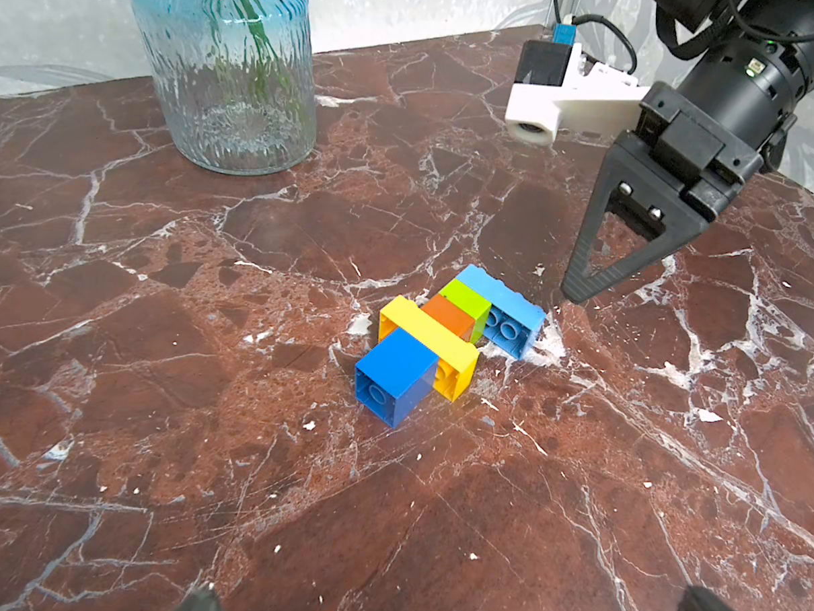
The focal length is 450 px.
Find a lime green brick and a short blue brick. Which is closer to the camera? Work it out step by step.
Lime green brick: at (458, 294), depth ≈ 29.7 cm
Short blue brick: at (399, 367), depth ≈ 25.8 cm
Depths: 25.8 < 29.7
Answer: short blue brick
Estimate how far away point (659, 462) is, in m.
0.286
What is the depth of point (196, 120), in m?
0.355
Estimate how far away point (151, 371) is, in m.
0.267
